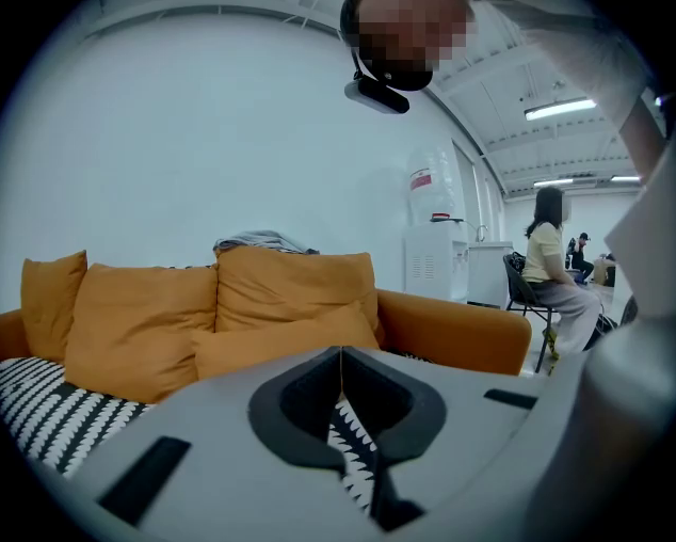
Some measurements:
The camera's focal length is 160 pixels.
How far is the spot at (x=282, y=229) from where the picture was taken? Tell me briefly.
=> In camera coordinates, the spot at (x=282, y=229) has a depth of 0.584 m.
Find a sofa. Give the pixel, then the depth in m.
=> (x=456, y=329), 0.288 m
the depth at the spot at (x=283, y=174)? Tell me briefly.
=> Relative to the camera, the spot at (x=283, y=174) sits at a depth of 0.574 m.
